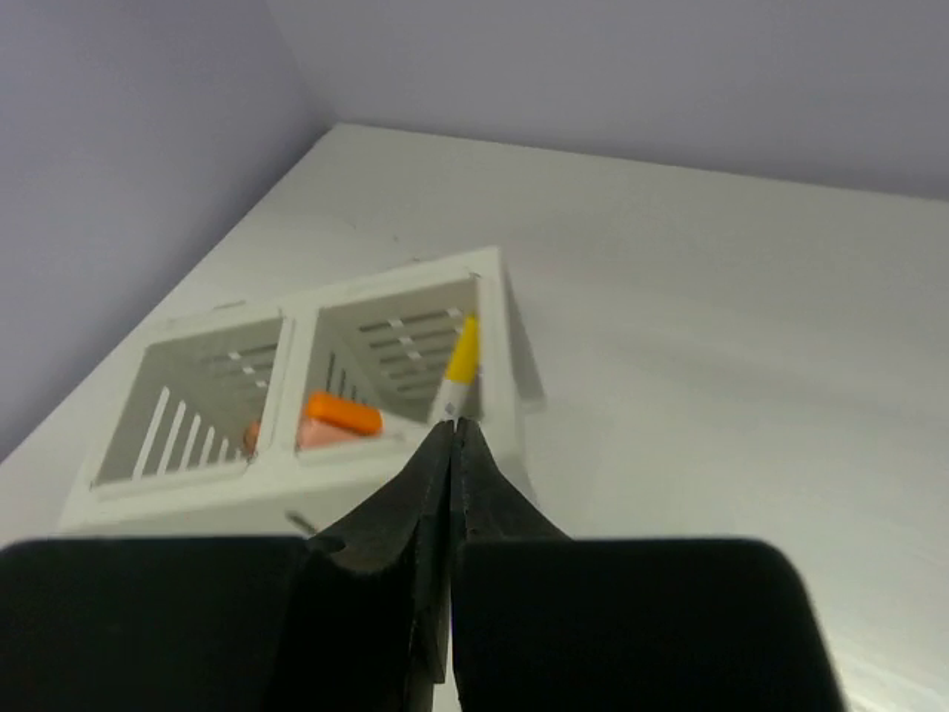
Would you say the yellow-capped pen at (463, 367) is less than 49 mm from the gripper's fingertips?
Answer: nope
